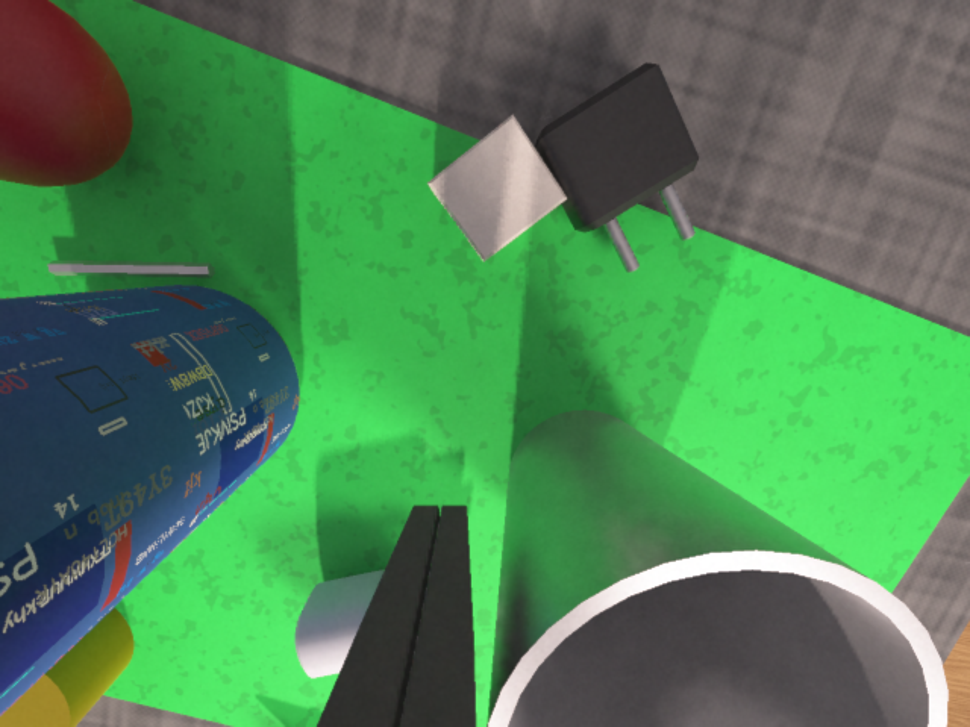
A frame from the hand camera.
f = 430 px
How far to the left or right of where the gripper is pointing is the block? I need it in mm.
Right by 16 mm
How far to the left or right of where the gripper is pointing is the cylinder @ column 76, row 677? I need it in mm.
Left by 128 mm
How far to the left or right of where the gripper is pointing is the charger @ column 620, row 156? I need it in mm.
Right by 50 mm
